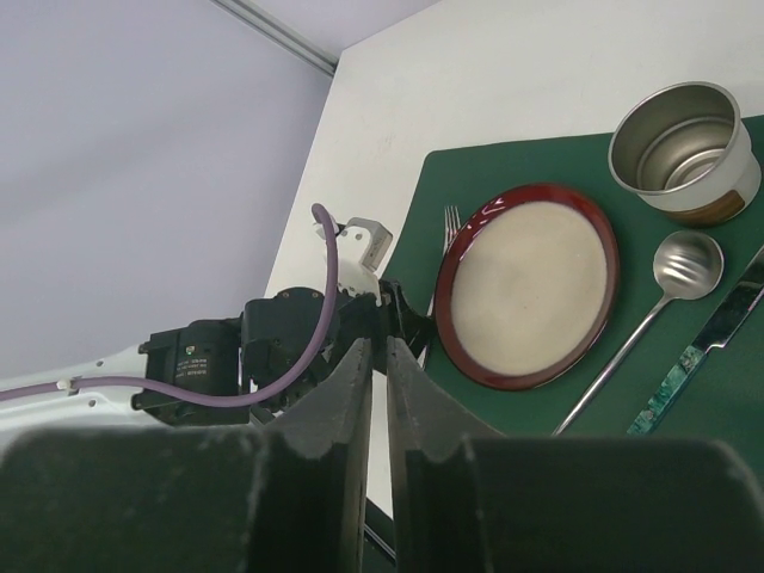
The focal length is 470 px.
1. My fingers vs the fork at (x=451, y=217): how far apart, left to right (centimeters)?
right by 8.3
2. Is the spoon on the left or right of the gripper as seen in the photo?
right
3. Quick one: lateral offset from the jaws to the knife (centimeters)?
right by 24.7
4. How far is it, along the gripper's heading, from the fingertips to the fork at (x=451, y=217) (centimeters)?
34.3
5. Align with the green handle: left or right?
right
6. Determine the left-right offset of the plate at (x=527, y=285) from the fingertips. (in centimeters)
right by 13.8
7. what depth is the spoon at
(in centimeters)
32.9
